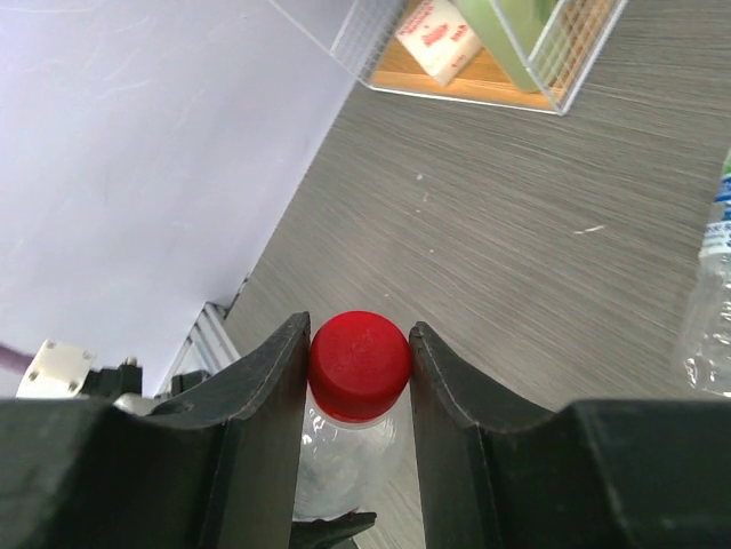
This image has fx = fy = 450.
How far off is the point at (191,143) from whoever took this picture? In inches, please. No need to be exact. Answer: 25 inches
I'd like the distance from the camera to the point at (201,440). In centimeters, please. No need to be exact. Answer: 5 centimeters
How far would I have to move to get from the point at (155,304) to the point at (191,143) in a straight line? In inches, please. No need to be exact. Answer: 11 inches
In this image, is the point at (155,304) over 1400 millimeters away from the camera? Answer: No
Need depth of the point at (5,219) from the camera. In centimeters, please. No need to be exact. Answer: 56 centimeters
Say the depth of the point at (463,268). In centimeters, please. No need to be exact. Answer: 45 centimeters
